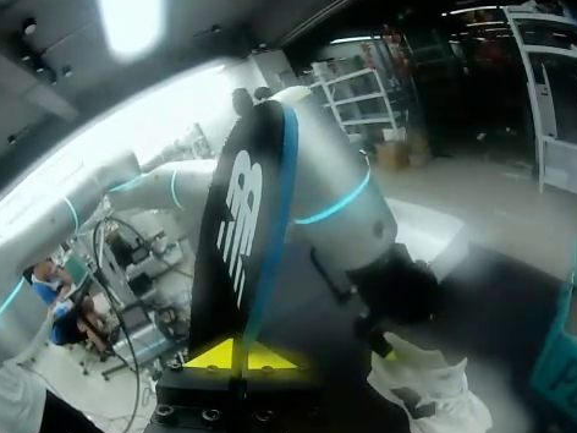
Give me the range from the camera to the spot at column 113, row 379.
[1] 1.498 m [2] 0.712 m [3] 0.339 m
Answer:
1
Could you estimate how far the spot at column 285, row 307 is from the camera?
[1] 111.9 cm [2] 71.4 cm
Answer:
2
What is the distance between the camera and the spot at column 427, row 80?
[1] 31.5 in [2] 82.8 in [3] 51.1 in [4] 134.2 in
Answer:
4
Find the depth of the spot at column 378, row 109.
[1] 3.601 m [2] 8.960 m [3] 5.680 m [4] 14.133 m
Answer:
1
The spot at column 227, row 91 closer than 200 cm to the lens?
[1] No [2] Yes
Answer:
1
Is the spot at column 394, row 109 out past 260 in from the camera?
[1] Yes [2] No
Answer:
2
